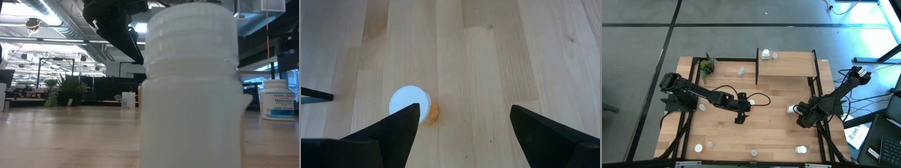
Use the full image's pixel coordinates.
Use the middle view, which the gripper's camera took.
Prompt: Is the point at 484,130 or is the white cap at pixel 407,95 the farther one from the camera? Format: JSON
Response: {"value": "point at 484,130"}

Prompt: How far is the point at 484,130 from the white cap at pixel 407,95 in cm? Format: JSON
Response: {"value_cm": 11.4}

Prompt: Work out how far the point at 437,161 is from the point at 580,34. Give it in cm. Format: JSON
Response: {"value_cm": 28.1}

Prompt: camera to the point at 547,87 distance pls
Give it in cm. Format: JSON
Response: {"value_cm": 21.0}

